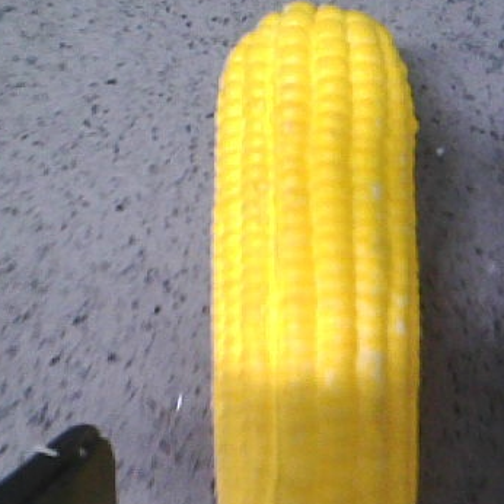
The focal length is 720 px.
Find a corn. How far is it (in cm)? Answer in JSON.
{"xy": [315, 216], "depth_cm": 15.7}
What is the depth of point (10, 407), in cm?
19.5
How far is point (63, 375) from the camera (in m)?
0.196
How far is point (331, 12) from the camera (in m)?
0.169
